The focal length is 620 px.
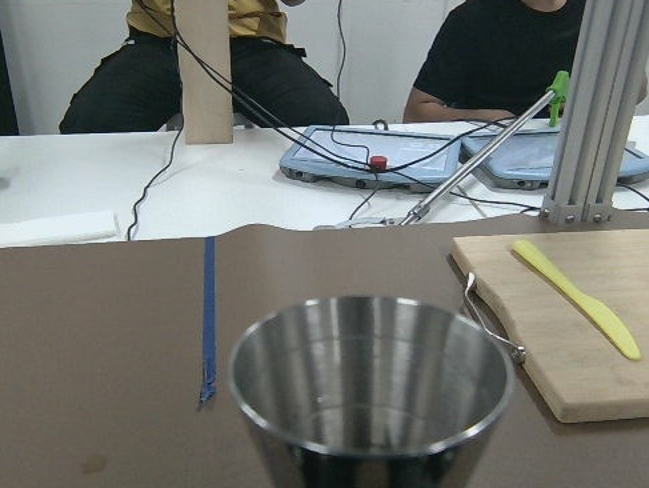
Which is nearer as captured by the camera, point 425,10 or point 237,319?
point 237,319

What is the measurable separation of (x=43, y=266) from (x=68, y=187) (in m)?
0.467

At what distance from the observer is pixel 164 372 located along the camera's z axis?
453mm

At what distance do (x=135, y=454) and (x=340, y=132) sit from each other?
0.883m

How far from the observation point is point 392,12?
244.4cm

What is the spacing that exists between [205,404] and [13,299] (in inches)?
8.84

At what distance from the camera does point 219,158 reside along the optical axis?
1.140 meters

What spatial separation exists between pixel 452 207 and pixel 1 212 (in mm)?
684

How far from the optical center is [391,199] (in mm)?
977

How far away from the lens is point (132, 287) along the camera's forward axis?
0.554 meters

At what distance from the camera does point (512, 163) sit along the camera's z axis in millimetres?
1064

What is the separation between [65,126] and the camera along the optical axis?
1.304 metres

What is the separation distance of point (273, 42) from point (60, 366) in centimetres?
125.2

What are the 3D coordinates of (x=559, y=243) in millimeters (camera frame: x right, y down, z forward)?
(227, -1, 605)

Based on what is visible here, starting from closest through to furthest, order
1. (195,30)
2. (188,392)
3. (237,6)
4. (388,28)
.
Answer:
(188,392) → (195,30) → (237,6) → (388,28)

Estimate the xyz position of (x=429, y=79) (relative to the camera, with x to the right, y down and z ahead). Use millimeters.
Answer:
(268, -419, 1570)

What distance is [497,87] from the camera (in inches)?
59.59

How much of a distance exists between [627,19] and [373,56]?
2009 millimetres

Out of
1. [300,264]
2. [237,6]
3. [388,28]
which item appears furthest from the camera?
[388,28]

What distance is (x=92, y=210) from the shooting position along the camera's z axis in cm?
93.4

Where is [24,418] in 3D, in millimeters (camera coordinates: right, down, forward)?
(-198, 115, 409)

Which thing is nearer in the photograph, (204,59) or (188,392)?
(188,392)

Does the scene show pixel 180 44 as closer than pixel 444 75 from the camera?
Yes
